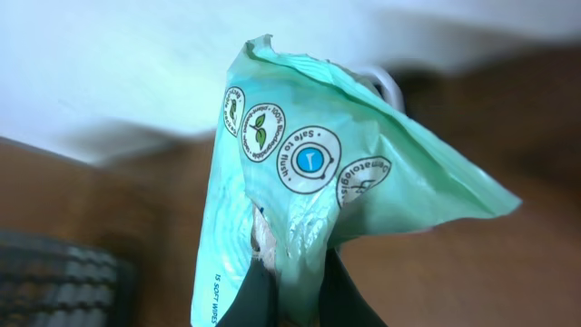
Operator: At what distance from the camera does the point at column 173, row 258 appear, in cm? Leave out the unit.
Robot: 40.8
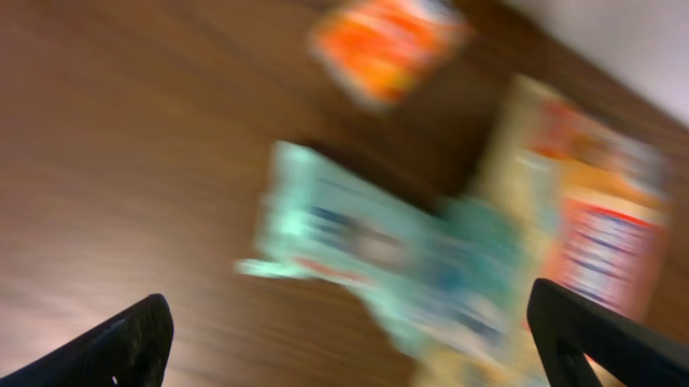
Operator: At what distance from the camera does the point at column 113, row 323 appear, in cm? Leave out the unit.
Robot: 7.6
